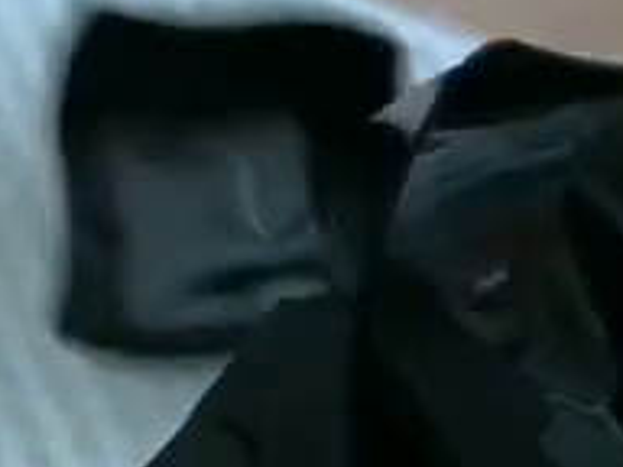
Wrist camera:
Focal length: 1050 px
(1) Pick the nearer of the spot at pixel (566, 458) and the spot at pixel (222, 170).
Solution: spot at pixel (566, 458)
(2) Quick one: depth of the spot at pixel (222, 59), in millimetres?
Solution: 279
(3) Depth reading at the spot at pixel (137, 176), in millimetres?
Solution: 269
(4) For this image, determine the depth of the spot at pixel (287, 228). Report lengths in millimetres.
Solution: 267
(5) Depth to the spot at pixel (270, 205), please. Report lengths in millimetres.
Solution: 269
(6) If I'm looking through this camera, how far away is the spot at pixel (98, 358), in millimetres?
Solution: 261
